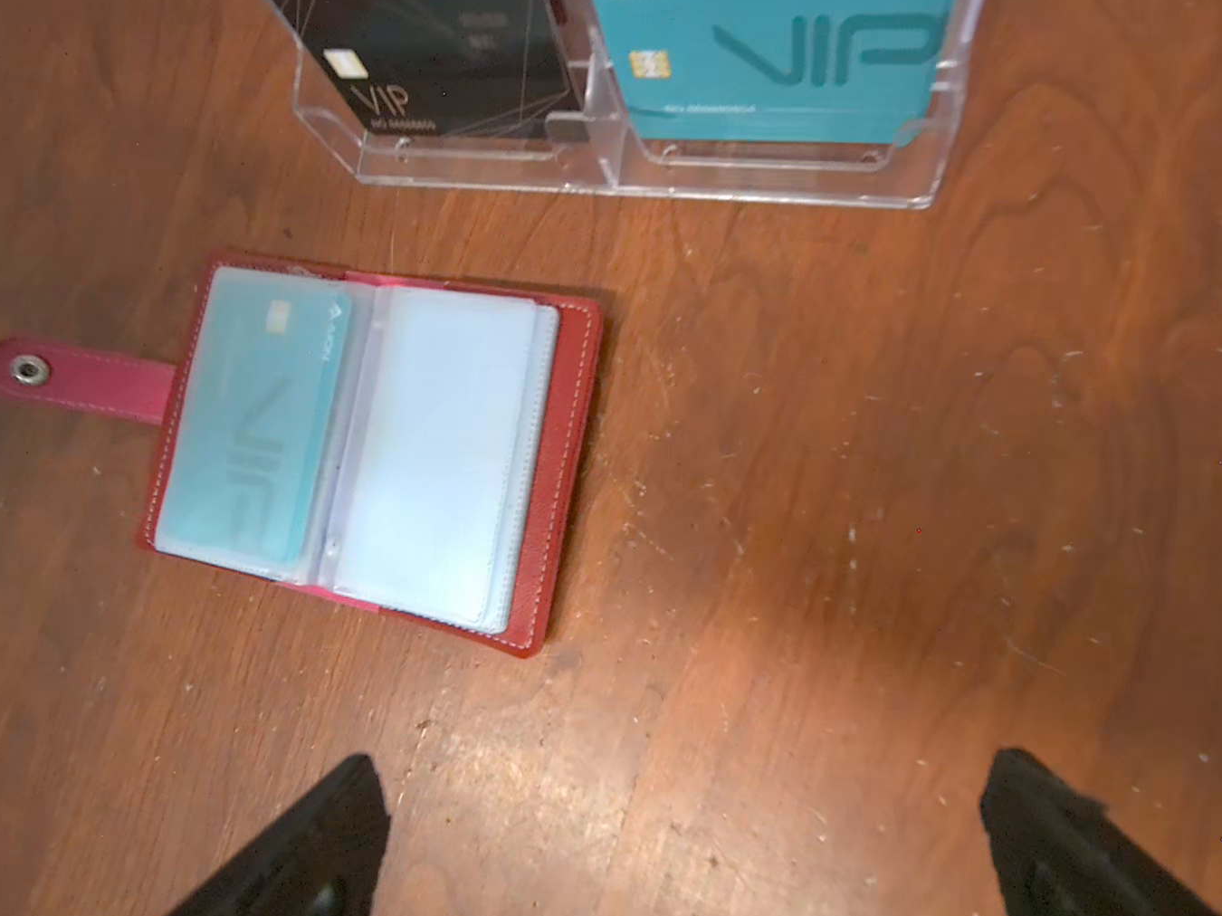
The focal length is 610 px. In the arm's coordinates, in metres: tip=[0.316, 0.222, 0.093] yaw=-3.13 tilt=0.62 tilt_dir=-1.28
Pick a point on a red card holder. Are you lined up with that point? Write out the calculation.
Red card holder: pixel (569, 436)
Going straight down, the gripper lands at: (736, 664)
Offset right in the image ≈ -0.048 m
Offset up in the image ≈ 0.063 m
Image right, in the arm's axes = (cos(yaw), sin(yaw)) = (cos(-3.13), sin(-3.13)) = (-1.000, -0.012)
Image up, in the arm's axes = (-sin(yaw), cos(yaw)) = (0.012, -1.000)
Move = offset right · image right + offset up · image up = -0.048 · (-1.000, -0.012) + 0.063 · (0.012, -1.000) = (0.049, -0.062) m
New position = tip + move = (0.316, 0.222) + (0.049, -0.062) = (0.365, 0.160) m
Distance to move = √(0.049² + (-0.062)²) = 0.079 m
Lined up (within 0.02 m)? 0.079 ≥ 0.02, so no
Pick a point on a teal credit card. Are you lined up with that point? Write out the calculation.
Teal credit card: pixel (253, 436)
Going straight down, the gripper lands at: (736, 664)
Offset right in the image ≈ -0.160 m
Offset up in the image ≈ 0.067 m
Image right, in the arm's axes = (cos(yaw), sin(yaw)) = (cos(-3.13), sin(-3.13)) = (-1.000, -0.012)
Image up, in the arm's axes = (-sin(yaw), cos(yaw)) = (0.012, -1.000)
Move = offset right · image right + offset up · image up = -0.160 · (-1.000, -0.012) + 0.067 · (0.012, -1.000) = (0.161, -0.065) m
New position = tip + move = (0.316, 0.222) + (0.161, -0.065) = (0.477, 0.157) m
Distance to move = √(0.161² + (-0.065)²) = 0.174 m
Lined up (within 0.02 m)? 0.174 ≥ 0.02, so no
